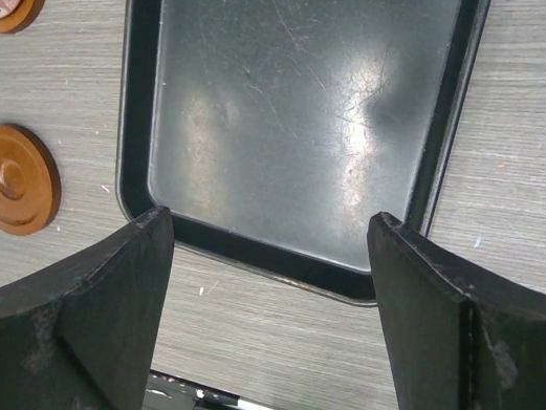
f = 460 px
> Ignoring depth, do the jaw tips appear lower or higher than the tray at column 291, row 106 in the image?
lower
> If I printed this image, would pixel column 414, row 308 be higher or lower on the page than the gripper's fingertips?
lower
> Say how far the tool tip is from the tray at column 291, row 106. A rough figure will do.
19 cm
